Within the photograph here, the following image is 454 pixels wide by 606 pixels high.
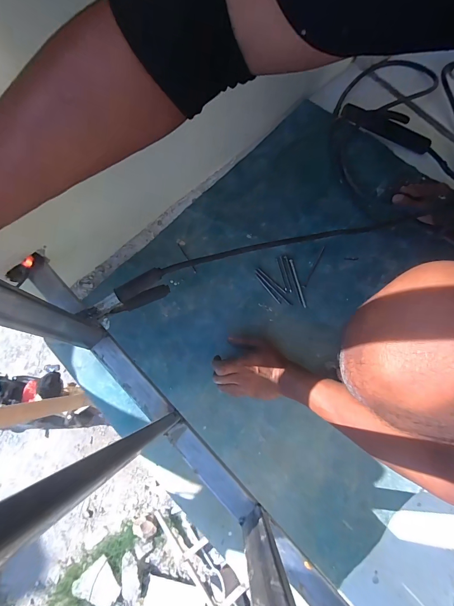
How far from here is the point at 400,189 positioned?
2.122ft

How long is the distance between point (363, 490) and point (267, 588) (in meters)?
0.350

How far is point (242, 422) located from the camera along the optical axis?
0.542 m

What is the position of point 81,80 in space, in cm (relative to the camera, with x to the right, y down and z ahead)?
(-9.1, -13.9, 19.5)

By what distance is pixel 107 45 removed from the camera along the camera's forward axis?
187mm

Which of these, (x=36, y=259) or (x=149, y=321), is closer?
(x=36, y=259)

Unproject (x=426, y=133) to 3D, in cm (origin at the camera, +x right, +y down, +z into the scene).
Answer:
(45.8, -38.9, 71.9)

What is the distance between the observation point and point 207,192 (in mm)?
651

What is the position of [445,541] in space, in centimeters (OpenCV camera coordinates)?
(35.0, 38.2, 50.2)

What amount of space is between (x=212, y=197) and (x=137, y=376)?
0.393m

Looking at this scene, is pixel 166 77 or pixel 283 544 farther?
pixel 283 544

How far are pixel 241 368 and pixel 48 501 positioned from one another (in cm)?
41.3

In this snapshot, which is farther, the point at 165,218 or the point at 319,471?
the point at 165,218

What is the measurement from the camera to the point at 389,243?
2.067 ft

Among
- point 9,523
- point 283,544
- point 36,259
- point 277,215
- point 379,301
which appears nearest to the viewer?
point 9,523

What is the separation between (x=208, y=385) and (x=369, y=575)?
385mm

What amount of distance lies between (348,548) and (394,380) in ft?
1.527

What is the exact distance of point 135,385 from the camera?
435mm

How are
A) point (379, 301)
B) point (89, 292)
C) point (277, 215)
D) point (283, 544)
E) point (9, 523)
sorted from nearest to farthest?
point (9, 523)
point (379, 301)
point (283, 544)
point (89, 292)
point (277, 215)

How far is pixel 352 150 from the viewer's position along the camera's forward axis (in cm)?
68.8

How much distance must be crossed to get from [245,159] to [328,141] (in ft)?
0.613

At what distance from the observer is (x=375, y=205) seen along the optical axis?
0.649m

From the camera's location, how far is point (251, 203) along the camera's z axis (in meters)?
0.652
